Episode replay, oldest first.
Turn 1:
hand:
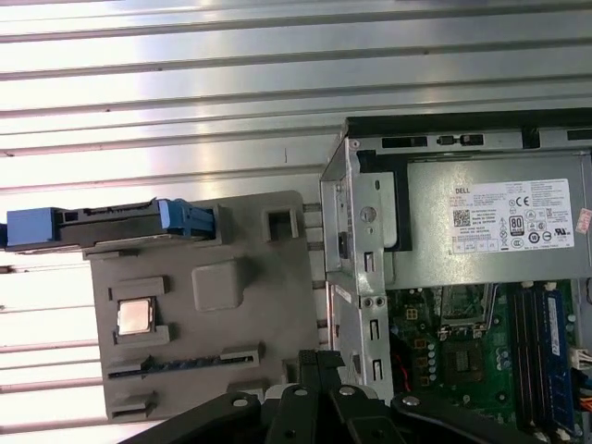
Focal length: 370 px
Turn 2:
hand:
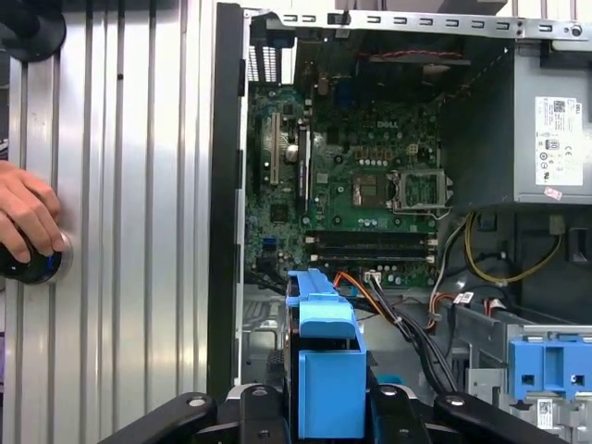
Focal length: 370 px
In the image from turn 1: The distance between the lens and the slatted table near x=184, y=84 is 384 mm.
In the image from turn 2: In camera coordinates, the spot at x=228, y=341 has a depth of 288 mm.
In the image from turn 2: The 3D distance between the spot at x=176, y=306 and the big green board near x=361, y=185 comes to 276 mm.
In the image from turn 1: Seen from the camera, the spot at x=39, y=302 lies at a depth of 371 mm.
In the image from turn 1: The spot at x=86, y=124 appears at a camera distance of 380 mm.
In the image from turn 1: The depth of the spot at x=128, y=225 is 221 mm.
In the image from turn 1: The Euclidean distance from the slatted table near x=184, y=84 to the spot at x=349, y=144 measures 247 mm.
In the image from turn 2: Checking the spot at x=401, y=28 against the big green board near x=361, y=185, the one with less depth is the spot at x=401, y=28.
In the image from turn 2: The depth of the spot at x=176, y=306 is 461 mm.
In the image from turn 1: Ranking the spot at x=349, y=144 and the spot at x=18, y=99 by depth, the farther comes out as the spot at x=18, y=99.
